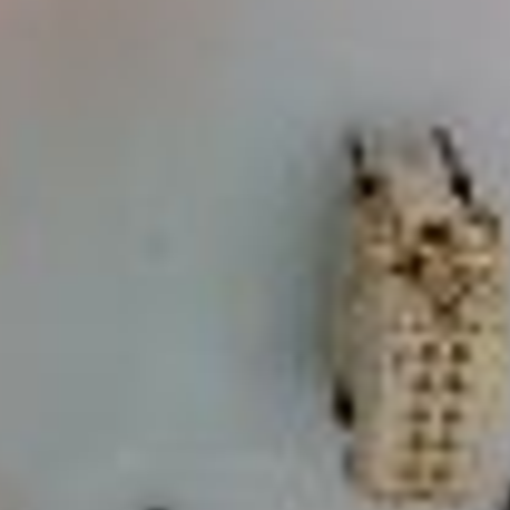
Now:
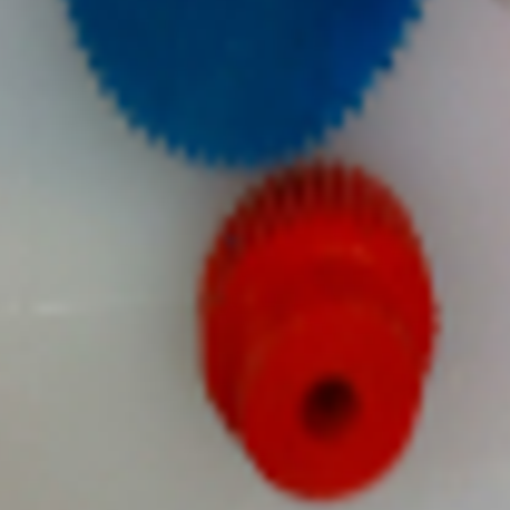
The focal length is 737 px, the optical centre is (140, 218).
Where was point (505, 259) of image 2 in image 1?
out of view
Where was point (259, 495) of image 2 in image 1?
out of view
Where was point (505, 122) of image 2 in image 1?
out of view
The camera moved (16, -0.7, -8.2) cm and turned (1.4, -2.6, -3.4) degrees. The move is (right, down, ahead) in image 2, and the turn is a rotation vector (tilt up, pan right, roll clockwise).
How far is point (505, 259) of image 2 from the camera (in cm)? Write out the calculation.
In image 1: out of view, so can't triangulate
Estimated depth ~ 28.6 cm
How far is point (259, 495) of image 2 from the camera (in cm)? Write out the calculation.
In image 1: out of view, so can't triangulate
Estimated depth ~ 32.0 cm
